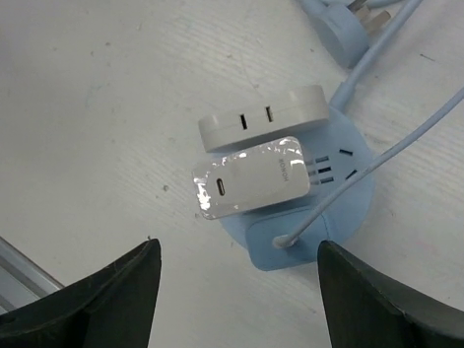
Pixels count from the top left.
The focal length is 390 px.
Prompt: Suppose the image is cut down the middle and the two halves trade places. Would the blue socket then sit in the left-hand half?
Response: Yes

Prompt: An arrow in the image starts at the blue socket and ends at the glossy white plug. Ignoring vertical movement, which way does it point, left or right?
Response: Left

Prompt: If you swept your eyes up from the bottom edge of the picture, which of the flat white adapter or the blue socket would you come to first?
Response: The blue socket

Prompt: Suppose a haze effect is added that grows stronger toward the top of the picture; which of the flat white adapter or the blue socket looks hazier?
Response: The flat white adapter

